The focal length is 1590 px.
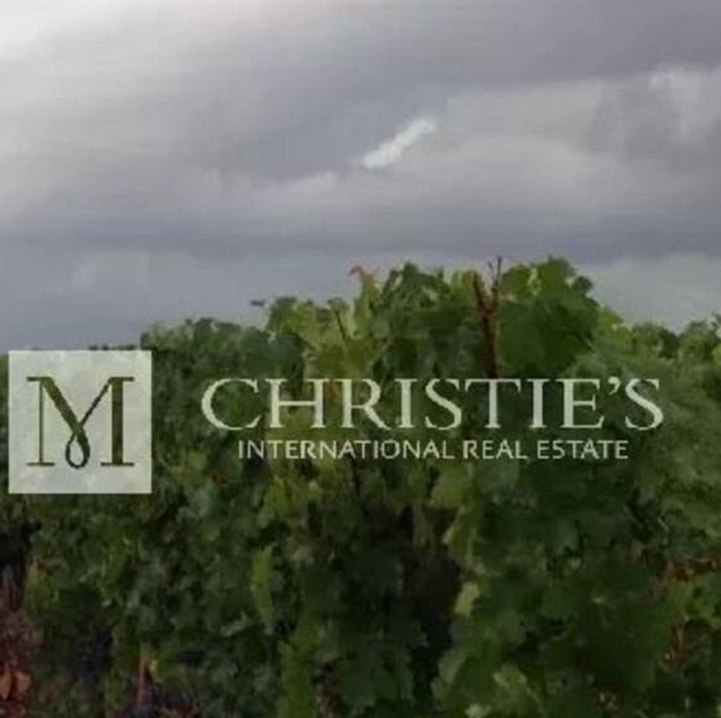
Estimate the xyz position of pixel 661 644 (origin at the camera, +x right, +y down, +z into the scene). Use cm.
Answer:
(61, 58, 322)

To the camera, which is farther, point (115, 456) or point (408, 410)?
point (115, 456)

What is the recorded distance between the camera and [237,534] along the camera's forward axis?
5.91 meters

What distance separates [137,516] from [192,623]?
3.74 ft

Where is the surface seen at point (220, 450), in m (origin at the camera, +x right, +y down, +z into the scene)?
(-0.55, 0.36, 6.17)

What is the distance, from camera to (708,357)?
26.7ft

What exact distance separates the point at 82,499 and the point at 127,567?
1982 mm

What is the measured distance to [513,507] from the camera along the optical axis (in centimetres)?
336

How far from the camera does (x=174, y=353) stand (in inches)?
318

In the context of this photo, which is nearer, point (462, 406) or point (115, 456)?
point (462, 406)

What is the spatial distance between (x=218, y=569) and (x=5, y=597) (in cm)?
1117

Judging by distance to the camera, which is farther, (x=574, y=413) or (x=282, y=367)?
(x=282, y=367)

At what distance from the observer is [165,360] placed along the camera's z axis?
8.37 metres

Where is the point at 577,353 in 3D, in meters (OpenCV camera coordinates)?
(0.47, -0.01, 3.43)

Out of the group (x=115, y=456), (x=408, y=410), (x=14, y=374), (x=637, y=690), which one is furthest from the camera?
(x=14, y=374)

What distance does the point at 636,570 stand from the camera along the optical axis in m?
3.30

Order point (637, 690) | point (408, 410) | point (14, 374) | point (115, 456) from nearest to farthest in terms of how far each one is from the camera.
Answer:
point (637, 690), point (408, 410), point (115, 456), point (14, 374)

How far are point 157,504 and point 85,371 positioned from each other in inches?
109

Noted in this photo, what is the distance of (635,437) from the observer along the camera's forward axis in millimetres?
3380

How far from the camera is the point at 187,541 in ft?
23.7

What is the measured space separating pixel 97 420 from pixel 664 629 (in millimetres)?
6866

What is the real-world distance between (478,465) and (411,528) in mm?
1313

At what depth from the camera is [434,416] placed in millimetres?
3817
